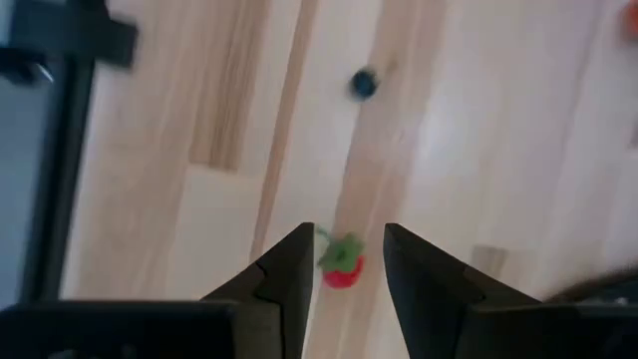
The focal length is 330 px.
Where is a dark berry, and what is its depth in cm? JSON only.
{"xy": [363, 84], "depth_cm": 18.2}
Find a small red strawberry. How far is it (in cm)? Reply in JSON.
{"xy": [342, 264], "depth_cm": 18.1}
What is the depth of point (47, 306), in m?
0.035
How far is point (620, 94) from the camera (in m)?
0.200
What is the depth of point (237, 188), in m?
0.186
